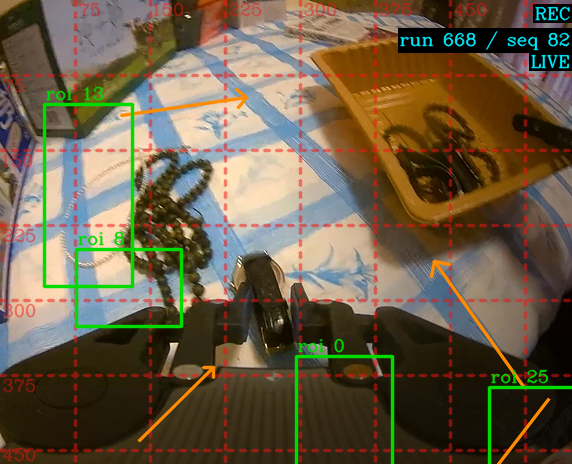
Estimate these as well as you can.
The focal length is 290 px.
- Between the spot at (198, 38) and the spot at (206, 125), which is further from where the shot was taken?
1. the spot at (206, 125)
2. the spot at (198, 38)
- 2
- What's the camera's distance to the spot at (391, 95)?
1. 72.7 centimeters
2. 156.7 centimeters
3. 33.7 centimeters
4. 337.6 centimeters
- 3
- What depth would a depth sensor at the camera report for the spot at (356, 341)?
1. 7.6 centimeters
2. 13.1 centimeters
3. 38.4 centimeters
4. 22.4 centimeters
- 1
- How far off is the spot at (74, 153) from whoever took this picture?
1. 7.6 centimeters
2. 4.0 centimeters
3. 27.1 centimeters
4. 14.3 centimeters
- 3
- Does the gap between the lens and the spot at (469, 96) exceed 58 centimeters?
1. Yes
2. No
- 2
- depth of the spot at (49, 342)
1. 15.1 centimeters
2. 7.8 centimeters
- 1
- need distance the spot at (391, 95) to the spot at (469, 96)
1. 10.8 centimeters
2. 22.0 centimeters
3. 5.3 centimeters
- 1
